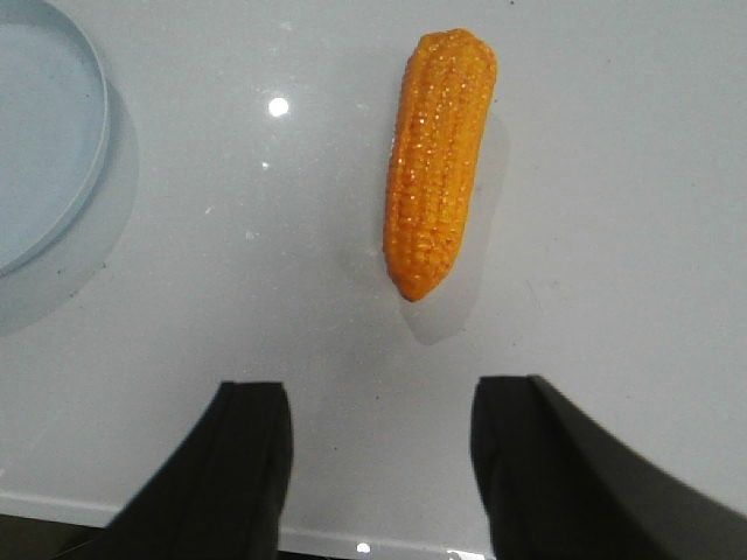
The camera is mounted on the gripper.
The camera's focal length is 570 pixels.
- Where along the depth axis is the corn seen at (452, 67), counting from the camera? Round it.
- about 27cm
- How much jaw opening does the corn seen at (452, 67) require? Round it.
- about 4cm
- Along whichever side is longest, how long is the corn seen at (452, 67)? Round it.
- about 13cm
